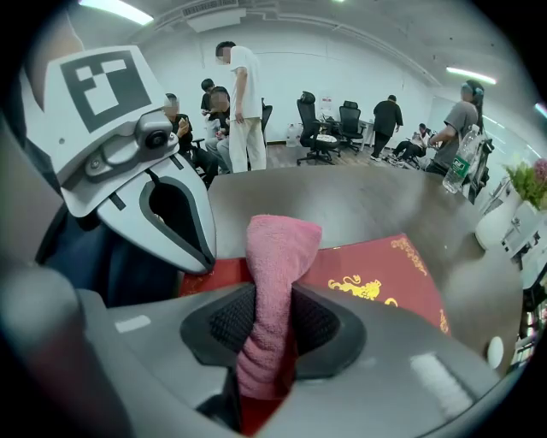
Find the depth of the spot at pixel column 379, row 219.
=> 0.211 metres
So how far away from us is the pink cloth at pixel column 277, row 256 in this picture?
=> 0.102 metres
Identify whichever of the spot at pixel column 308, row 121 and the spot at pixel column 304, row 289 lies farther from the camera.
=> the spot at pixel column 308, row 121
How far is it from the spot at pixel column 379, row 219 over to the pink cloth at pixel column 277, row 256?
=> 0.232 metres
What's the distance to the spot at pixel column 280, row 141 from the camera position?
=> 2.784 metres
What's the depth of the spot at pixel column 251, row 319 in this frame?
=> 0.085 metres
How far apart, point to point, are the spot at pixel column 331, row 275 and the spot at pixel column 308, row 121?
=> 2.088 metres
